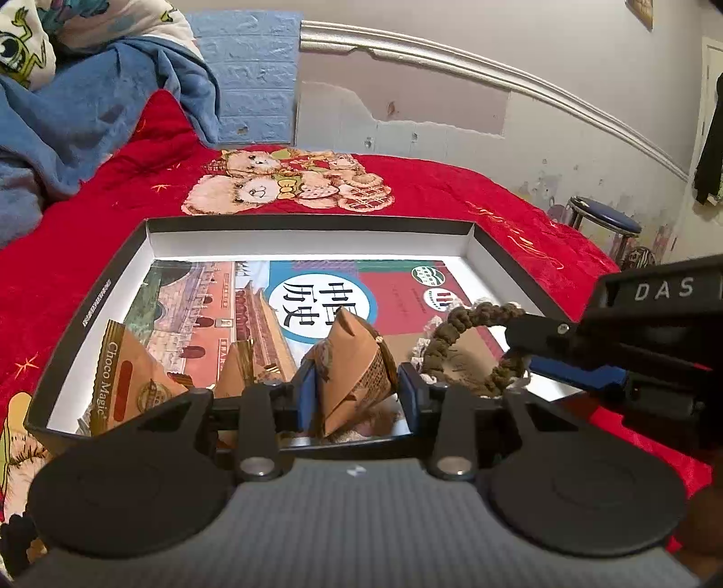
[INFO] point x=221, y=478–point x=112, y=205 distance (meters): 0.466
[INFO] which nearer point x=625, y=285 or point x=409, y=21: point x=625, y=285
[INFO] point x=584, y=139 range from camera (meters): 1.132
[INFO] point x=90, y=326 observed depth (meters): 0.166
